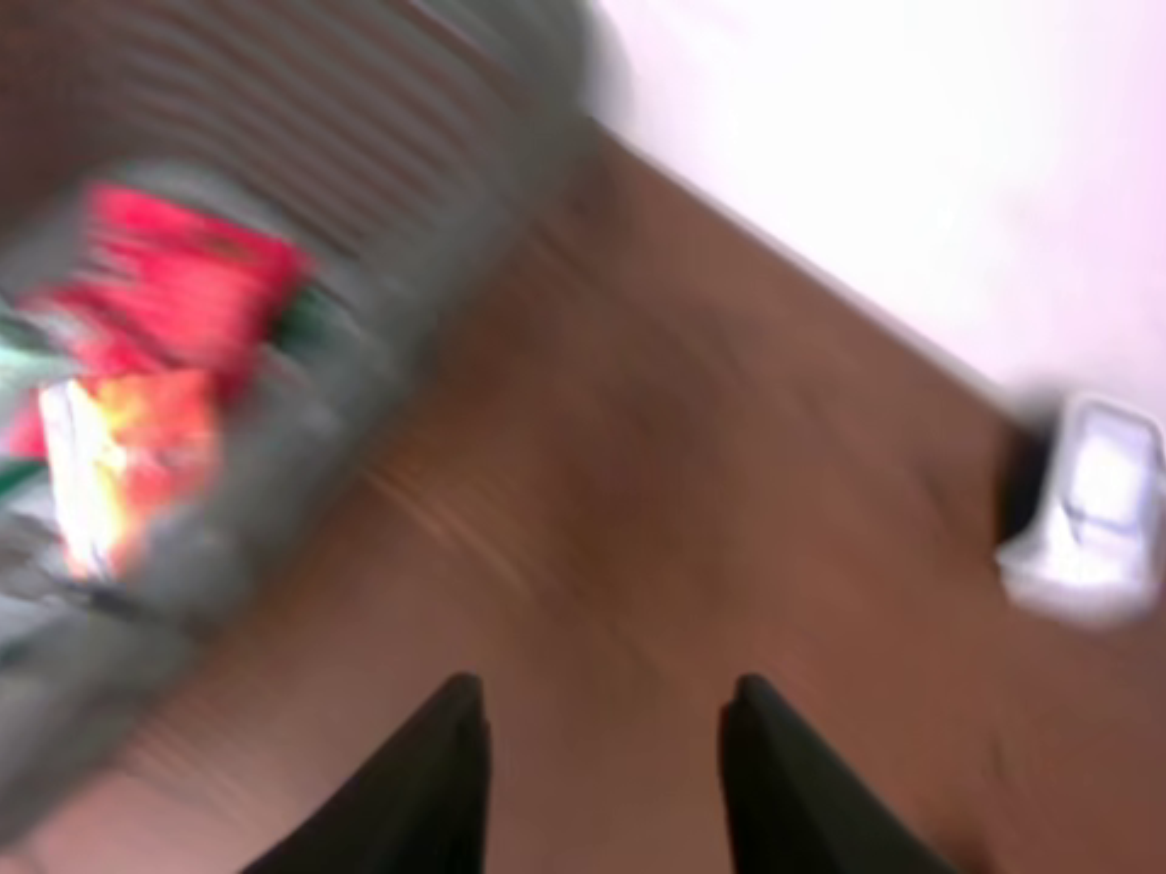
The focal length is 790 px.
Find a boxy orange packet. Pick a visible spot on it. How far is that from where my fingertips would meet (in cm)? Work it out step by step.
Where the fingertips would meet: at (591, 716), depth ~ 9.5 cm
Boxy orange packet: at (132, 426), depth ~ 38.5 cm
Forward = object depth - fingertip depth = 38.5 - 9.5 = 29.0 cm
Right of the fingertips ~ -22.9 cm
Down from the fingertips ~ -3.9 cm
Straight-line distance = sqrt(forward**2 + right**2 + down**2) = sqrt(29.0**2 + (-22.9)**2 + (-3.9)**2) = 37.2 cm
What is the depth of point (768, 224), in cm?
63.6
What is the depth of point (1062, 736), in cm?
55.1
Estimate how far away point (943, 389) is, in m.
0.641
